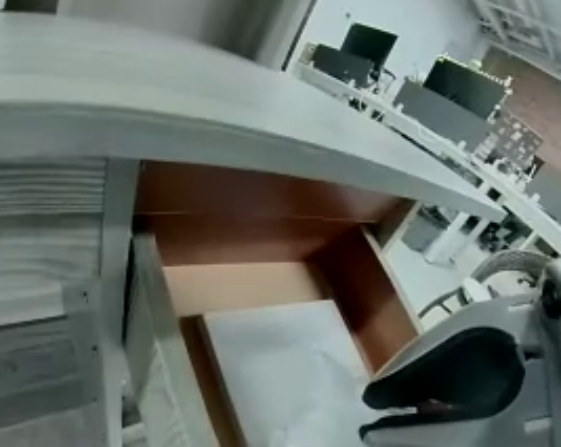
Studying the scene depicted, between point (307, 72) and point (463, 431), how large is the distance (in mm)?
3591

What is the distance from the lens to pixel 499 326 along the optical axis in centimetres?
13.4

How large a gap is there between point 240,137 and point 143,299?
0.09 meters

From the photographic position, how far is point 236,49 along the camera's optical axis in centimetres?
47.6

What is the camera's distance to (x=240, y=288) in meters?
0.22

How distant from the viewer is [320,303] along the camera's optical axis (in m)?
0.24

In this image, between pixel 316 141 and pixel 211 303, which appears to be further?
pixel 211 303

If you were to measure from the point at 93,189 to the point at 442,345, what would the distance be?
0.18 m

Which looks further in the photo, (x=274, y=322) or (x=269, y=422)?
(x=274, y=322)

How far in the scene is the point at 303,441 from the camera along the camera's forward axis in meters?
0.14

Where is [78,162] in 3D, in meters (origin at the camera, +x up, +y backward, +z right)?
(0.024, -0.102, -0.067)

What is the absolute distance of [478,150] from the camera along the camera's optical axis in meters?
2.02

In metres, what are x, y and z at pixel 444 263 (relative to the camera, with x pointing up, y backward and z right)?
(-0.275, -2.441, 1.347)

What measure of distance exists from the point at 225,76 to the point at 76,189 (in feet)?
0.31

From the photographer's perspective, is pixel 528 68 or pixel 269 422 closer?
pixel 269 422

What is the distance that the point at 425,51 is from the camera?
158.68 inches

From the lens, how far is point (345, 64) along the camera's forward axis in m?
2.94
